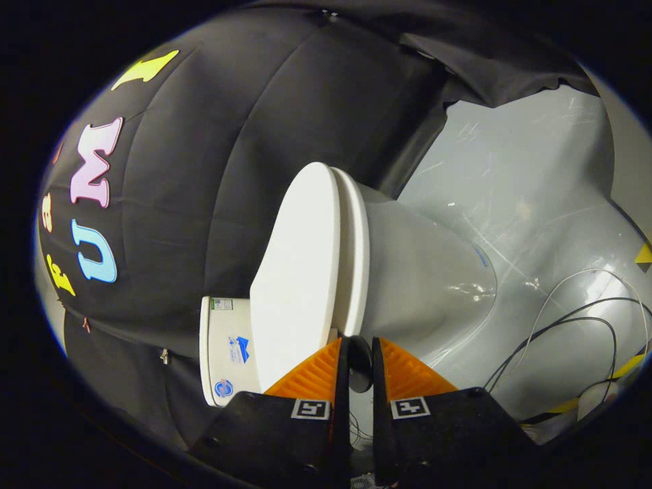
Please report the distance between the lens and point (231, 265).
801 mm
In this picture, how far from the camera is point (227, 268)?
801 mm
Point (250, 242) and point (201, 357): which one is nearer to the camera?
Point (201, 357)
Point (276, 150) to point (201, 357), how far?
658 mm
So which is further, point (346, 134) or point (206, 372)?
Point (346, 134)
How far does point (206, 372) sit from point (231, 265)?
493 mm
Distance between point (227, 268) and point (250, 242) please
164 mm
